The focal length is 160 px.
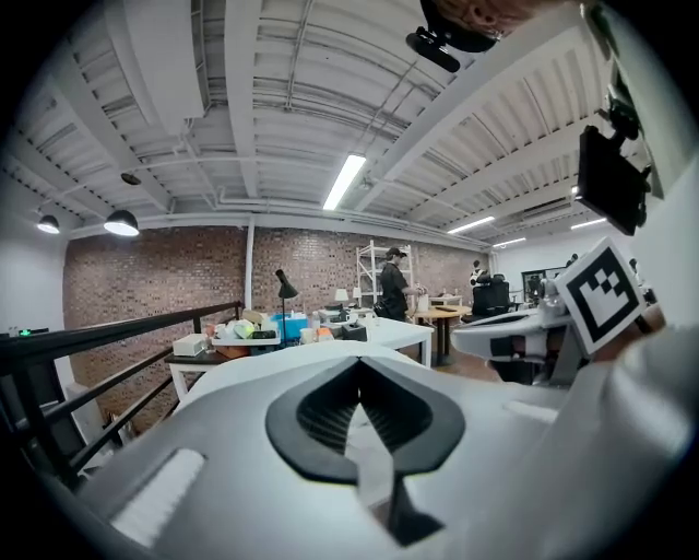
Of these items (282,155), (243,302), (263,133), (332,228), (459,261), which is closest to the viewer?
(263,133)

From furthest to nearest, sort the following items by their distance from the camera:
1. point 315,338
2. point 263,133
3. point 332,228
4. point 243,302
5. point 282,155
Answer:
1. point 332,228
2. point 243,302
3. point 282,155
4. point 263,133
5. point 315,338

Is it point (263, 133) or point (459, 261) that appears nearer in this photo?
point (263, 133)

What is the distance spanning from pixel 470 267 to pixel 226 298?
23.216ft

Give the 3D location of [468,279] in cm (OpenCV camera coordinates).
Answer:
(402.1, 11.6, 515.3)

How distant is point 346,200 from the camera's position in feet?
10.404

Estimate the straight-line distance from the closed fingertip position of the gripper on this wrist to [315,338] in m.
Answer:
1.043

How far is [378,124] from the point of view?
1.527 metres

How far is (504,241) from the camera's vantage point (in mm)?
4402

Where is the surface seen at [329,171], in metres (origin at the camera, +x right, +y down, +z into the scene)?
(-0.383, -1.654, 2.338)

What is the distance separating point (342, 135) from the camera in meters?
1.676

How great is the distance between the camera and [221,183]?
83.13 inches

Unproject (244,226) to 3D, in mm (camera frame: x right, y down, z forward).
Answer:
(-2043, -920, 2697)

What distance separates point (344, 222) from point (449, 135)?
248.2 centimetres

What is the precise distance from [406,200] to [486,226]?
10.454ft

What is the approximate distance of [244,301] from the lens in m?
2.583

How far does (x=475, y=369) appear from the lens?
165.3 centimetres

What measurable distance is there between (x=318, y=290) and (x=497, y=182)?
12.290ft

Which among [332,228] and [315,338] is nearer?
[315,338]

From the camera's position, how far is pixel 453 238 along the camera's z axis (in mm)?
4874

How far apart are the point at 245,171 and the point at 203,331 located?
1.993 metres

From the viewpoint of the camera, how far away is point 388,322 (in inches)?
63.31

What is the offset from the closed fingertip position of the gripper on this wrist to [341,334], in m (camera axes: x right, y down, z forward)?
(-0.100, 0.383, 1.094)

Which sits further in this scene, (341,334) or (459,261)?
(459,261)

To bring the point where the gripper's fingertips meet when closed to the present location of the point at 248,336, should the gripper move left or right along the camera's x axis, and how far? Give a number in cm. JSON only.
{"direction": "left", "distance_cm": 59.7}

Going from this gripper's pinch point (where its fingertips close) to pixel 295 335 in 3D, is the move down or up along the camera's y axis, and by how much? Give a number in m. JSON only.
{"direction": "down", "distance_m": 0.391}

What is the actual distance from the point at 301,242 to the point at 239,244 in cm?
116.9
